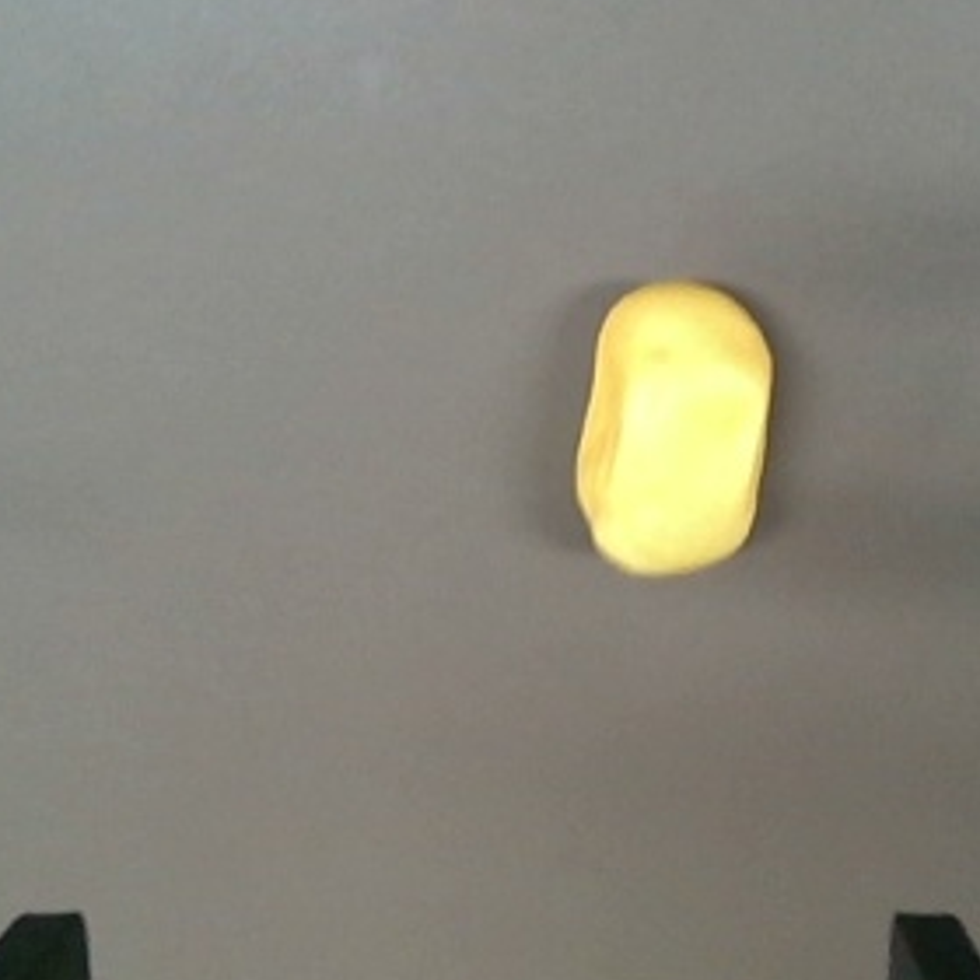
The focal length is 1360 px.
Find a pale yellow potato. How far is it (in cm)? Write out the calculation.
Position in the image: (680, 379)
Endpoints: (653, 572), (697, 284)
Apparent span = sqrt((697 - 653)^2 + (572 - 284)^2) = 291 px
True span: about 8.7 cm
Depth = focal length * true span / apparent span = 1360 * 8.7 / 291 = 40.7 cm
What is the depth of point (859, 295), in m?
0.432
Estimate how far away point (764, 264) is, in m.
0.431
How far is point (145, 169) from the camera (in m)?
0.430
